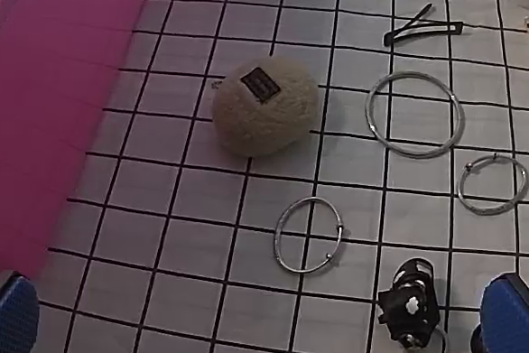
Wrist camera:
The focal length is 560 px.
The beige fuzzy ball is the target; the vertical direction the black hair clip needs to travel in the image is down.
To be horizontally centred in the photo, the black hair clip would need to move left.
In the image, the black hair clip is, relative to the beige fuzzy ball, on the right.
